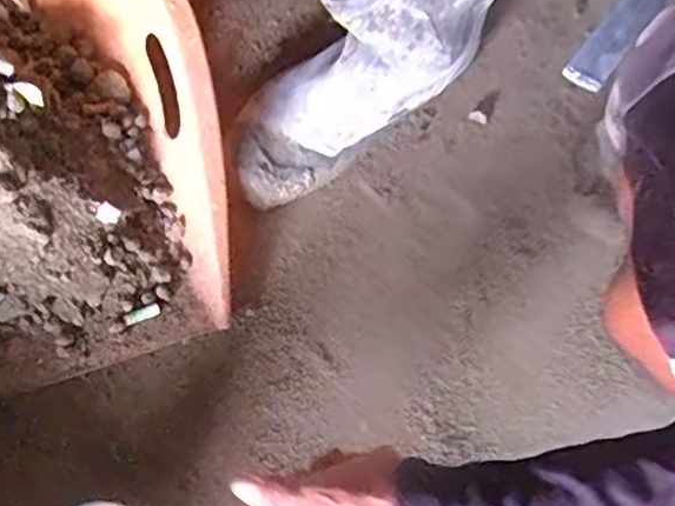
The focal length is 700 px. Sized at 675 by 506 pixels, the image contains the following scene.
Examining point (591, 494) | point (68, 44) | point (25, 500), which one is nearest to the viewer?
point (591, 494)

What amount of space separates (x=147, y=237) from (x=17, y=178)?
0.379 ft

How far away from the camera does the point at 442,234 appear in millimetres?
646

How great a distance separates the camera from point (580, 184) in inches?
26.01

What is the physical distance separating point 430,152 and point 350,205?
8.9cm

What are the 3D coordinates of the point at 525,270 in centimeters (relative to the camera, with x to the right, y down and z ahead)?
(15.1, 2.0, 64.8)

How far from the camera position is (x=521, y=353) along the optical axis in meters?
0.62

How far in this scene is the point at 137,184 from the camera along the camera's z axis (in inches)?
22.71

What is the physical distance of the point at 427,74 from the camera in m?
0.60

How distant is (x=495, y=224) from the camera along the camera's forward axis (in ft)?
2.17

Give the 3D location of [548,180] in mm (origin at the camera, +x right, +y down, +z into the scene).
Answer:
(173, -56, 685)

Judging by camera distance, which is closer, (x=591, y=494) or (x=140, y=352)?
(x=591, y=494)

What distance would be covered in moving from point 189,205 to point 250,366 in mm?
143

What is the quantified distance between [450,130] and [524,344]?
7.91 inches

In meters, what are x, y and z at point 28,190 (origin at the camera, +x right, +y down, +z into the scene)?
(-0.231, -0.049, 0.509)

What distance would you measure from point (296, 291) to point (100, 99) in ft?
0.75

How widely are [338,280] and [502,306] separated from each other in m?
0.14

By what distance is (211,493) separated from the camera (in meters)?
0.52

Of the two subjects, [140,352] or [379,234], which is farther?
[379,234]

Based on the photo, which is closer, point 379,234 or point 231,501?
point 231,501

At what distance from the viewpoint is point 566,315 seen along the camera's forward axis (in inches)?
25.42

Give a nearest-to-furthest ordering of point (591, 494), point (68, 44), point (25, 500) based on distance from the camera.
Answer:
point (591, 494)
point (25, 500)
point (68, 44)

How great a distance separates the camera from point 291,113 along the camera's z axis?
619 mm
